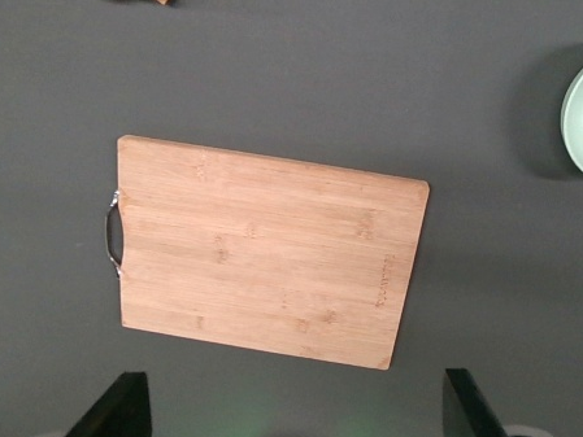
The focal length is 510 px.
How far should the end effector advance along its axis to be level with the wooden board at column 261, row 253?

About 39.5 centimetres.

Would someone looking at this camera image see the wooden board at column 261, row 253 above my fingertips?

Yes.

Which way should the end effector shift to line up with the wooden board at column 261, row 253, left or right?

Left, no doubt.

